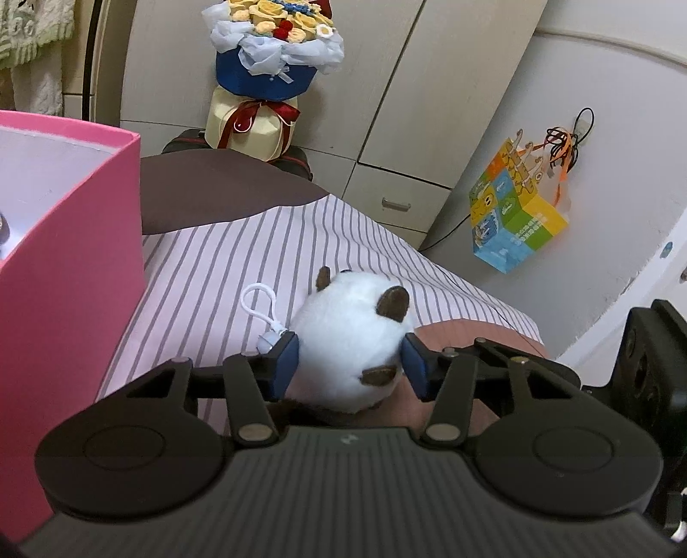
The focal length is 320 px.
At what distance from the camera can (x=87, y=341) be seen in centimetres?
11.2

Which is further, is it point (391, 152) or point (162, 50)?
point (391, 152)

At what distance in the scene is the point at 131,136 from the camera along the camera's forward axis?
0.12 metres

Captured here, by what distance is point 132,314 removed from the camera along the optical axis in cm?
16.9

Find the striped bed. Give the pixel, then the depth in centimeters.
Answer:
(241,244), 24.7 centimeters

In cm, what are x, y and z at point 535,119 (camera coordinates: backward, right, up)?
(-68.9, 50.5, 39.0)

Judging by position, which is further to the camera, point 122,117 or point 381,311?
point 122,117

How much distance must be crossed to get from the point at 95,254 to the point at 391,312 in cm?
14.2

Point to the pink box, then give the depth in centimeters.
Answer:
(72, 257), 9.0 centimeters

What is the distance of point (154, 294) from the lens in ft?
0.61

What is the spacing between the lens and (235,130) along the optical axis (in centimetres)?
55.6

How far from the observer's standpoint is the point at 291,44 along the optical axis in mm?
428

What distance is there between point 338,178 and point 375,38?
1.386 feet

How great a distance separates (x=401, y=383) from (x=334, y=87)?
0.75 m

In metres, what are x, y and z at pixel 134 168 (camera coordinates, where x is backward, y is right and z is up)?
(-0.127, -0.104, 0.047)

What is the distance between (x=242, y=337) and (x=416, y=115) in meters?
0.81

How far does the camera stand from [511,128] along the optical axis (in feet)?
2.58

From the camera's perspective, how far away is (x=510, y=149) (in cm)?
64.9

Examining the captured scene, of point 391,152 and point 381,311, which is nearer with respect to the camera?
point 381,311
